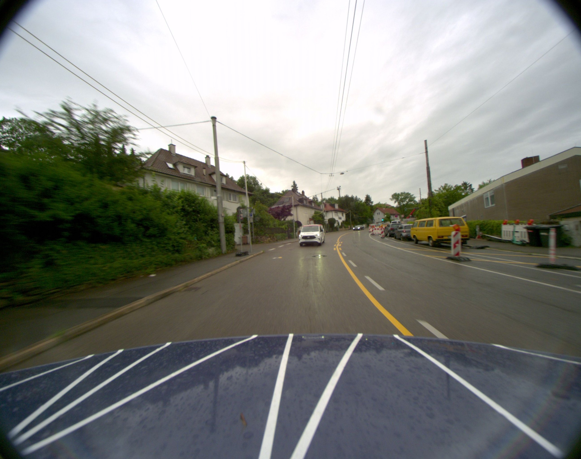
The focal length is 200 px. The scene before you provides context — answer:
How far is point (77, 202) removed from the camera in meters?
5.73

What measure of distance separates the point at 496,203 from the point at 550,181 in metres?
4.74

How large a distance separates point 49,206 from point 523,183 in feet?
122

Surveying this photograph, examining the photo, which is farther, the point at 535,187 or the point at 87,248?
the point at 535,187

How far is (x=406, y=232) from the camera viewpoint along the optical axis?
18860 millimetres

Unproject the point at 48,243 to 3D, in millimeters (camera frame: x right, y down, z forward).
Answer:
(-6786, 338, 5687)

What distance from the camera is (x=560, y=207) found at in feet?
71.1

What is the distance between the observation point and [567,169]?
2154cm

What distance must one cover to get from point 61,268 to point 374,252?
570 inches

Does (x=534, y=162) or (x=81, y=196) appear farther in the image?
(x=534, y=162)

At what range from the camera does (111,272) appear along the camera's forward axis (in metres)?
6.35

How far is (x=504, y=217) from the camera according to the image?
24.3 meters

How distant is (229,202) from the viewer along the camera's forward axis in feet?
95.5

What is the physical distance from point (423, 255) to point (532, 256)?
423 centimetres

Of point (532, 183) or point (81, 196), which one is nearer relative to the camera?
point (81, 196)

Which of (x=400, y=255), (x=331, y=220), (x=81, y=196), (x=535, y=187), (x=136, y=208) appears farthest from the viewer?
(x=331, y=220)

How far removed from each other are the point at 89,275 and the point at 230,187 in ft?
83.7

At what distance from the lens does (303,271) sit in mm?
8614

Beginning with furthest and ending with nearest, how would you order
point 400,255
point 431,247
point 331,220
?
1. point 331,220
2. point 431,247
3. point 400,255

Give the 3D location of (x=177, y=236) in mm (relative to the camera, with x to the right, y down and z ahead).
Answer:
(-6073, 257, 10884)

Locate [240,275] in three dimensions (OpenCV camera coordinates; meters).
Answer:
(-1.97, 1.66, 7.82)

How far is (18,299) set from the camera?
430cm

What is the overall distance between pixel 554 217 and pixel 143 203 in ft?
118
